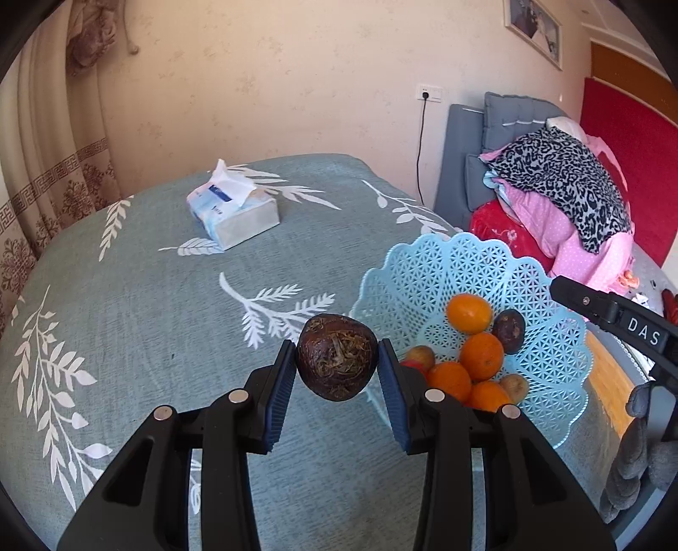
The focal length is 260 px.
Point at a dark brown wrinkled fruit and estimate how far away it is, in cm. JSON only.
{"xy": [337, 354], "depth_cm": 10.5}
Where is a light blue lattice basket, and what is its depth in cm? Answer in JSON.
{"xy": [403, 299], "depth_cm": 23.2}
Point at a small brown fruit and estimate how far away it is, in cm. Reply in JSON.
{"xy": [514, 383], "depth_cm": 15.8}
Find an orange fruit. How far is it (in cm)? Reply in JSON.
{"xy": [469, 313], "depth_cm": 20.7}
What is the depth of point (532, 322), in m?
0.202
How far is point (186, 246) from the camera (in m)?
0.310
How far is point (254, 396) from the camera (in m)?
0.080
